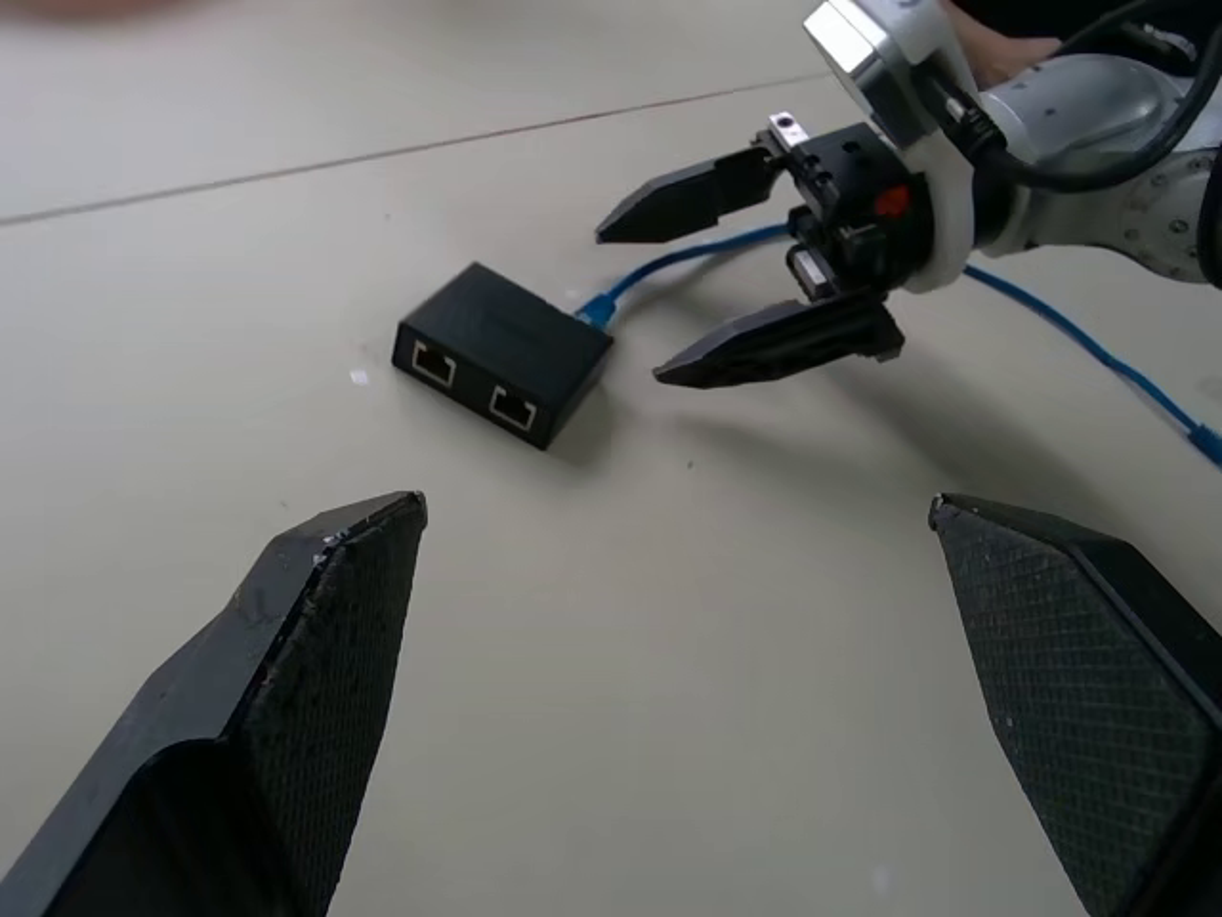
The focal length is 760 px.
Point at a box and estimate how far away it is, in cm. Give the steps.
Position in the image: (503, 354)
Opposite edges: (421, 305), (582, 396)
Apparent span = √((582 − 421)² + (396 − 305)²) = 185 px
Real span ≈ 5.5 cm
Depth = focal length × real span / apparent span = 760 × 5.5 / 185 = 22.6 cm
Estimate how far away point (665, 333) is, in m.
0.27
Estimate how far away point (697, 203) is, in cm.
28.7
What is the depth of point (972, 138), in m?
0.21
